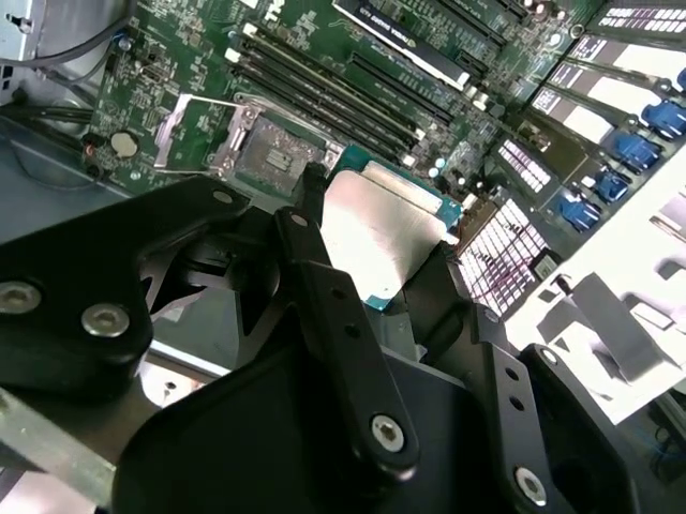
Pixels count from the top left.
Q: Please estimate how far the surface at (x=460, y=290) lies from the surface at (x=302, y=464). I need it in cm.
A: about 8.3 centimetres
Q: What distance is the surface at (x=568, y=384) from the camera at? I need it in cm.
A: about 10.1 centimetres
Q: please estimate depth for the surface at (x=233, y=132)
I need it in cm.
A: about 32.8 centimetres
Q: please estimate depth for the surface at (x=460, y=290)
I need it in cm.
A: about 13.0 centimetres
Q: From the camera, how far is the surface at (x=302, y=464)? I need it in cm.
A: about 6.0 centimetres
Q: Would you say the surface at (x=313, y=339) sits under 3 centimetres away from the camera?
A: no
